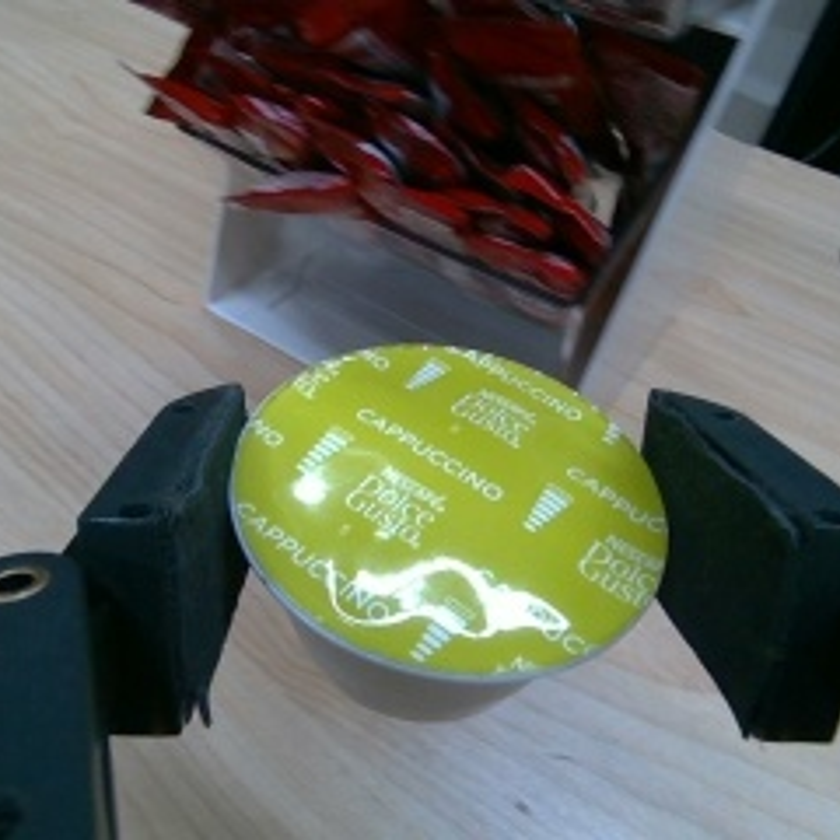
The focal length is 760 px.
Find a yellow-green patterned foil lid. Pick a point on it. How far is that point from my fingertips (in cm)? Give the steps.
Where the fingertips would meet: pixel (440, 463), depth ≈ 11.2 cm
Yellow-green patterned foil lid: pixel (449, 512), depth ≈ 8.4 cm
Ahead = object depth - fingertip depth = 8.4 - 11.2 = -2.8 cm
Right of the fingertips ≈ -0.1 cm
Down from the fingertips ≈ 0.4 cm
Total distance = √(ahead² + right² + down²) = √((-2.8)² + (-0.1)² + 0.4²) = 2.8 cm
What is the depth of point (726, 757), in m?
0.180
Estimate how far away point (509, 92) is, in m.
0.168
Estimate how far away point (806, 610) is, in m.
0.071
